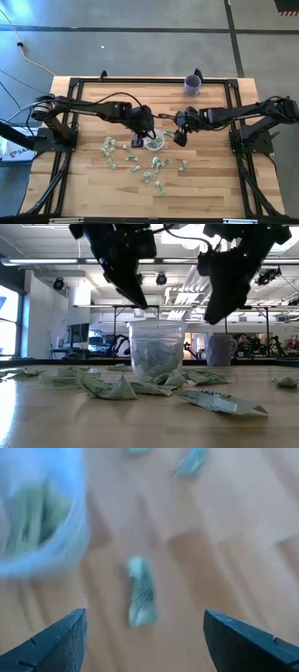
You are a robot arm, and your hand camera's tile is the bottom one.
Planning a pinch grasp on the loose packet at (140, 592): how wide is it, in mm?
20 mm, roughly.
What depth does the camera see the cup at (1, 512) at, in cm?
Its depth is about 23.3 cm.
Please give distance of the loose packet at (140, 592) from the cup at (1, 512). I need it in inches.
I get 6.4 in.
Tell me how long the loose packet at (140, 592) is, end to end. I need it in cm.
Somewhere around 6.0 cm.
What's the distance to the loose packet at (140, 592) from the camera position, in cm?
Roughly 20.8 cm from the viewpoint.
